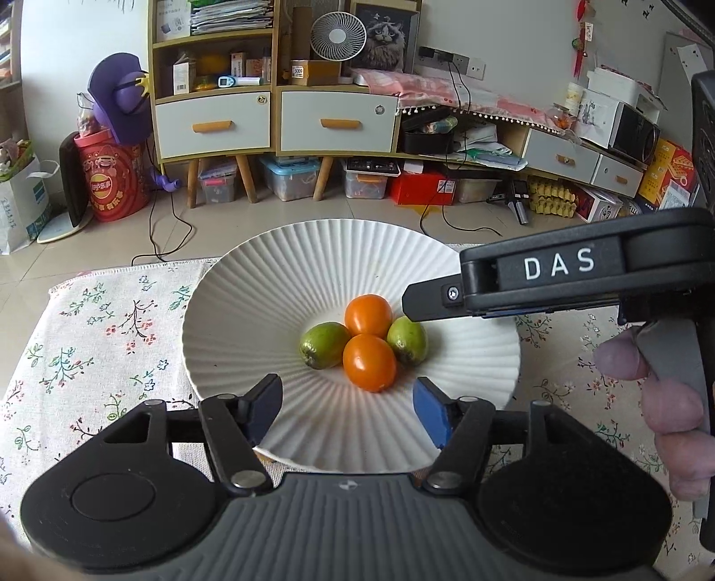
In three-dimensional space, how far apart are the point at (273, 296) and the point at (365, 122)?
0.889 m
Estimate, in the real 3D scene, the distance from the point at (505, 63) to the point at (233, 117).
1.132 m
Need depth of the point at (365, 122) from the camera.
0.917 m
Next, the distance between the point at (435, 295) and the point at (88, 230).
1.262 m
